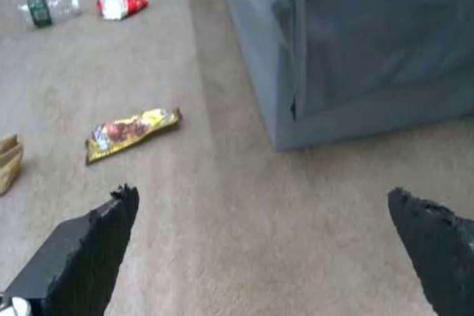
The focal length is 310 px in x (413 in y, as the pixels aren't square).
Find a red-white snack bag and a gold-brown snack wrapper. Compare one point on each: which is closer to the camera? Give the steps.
Red-white snack bag: pixel (116, 4), depth ~ 98.7 cm
Gold-brown snack wrapper: pixel (116, 136), depth ~ 64.0 cm
Comparison: 64.0 < 98.7
Closer: gold-brown snack wrapper
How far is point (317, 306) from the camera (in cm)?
42.8
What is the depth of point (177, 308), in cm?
43.8
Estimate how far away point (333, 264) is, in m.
0.463
